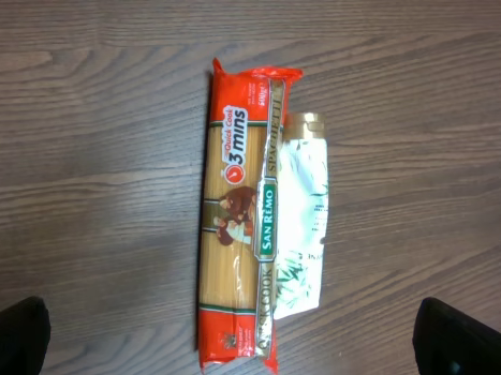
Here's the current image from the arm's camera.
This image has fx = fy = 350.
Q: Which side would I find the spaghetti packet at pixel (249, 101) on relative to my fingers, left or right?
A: right
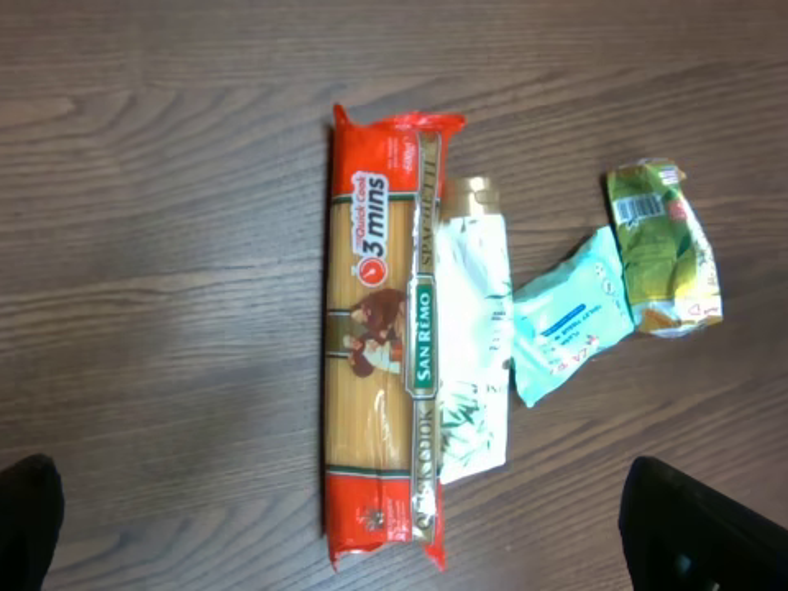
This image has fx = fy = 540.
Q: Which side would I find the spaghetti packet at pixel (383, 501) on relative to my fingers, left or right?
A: right
